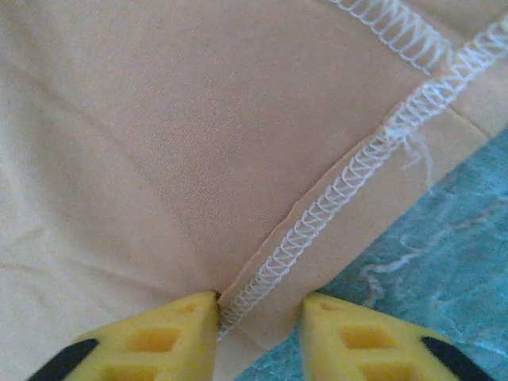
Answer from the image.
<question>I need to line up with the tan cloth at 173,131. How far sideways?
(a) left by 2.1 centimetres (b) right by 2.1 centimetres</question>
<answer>(a)</answer>
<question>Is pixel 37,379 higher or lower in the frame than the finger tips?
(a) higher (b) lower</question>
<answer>(b)</answer>
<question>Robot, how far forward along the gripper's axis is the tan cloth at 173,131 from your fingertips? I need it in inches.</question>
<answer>0.3 inches</answer>
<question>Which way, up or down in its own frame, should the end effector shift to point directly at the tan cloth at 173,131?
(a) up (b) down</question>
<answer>(a)</answer>
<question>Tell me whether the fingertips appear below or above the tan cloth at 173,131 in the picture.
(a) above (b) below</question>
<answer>(b)</answer>
